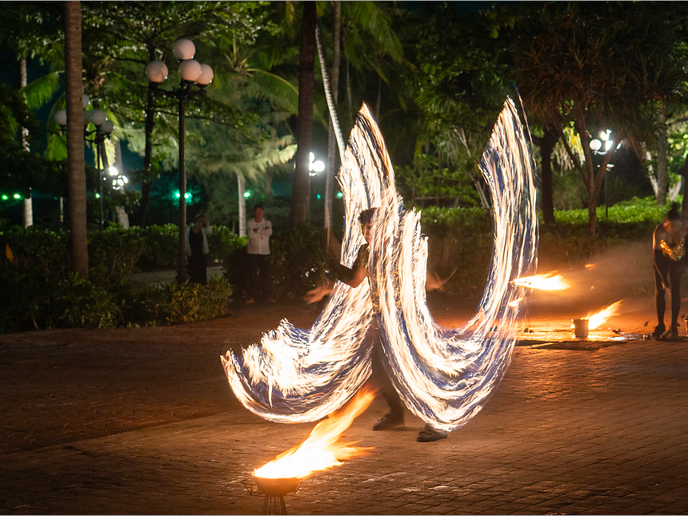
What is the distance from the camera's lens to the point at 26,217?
3259 cm

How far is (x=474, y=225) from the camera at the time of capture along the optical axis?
22.0 meters

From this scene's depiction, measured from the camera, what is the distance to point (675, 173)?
1523 inches

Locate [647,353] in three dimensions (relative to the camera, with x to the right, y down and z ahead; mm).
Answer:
(3901, 1223, 11264)

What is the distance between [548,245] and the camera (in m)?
19.6

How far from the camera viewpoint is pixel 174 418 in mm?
8059

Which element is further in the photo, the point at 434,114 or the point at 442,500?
the point at 434,114

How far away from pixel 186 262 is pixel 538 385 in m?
10.3

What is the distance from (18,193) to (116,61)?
45.7 ft

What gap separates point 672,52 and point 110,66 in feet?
67.6

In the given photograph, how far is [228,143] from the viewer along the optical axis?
2047 inches

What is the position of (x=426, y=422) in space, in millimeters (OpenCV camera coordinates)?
(646, 1299, 6930)

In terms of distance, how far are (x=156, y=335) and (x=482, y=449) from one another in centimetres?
823

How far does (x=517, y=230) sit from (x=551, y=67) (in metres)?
4.62

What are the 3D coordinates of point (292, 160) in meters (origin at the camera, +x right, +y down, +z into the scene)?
(-3.43, -6.49, 58.58)

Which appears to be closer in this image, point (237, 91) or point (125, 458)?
point (125, 458)

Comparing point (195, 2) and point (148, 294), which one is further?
point (195, 2)

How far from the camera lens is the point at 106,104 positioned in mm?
27330

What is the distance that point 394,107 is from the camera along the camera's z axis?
174 feet

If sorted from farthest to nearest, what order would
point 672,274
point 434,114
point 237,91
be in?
point 237,91, point 434,114, point 672,274

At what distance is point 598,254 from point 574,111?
3355 millimetres

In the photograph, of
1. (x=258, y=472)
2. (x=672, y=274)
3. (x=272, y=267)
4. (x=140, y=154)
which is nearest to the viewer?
(x=258, y=472)

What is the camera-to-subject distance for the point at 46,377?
10.3 m
